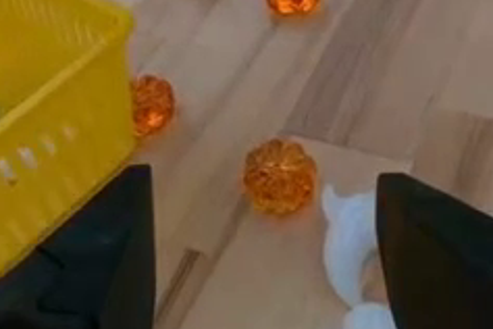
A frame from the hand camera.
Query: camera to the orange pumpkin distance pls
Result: 20.5 centimetres
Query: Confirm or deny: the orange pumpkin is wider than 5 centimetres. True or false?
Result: False
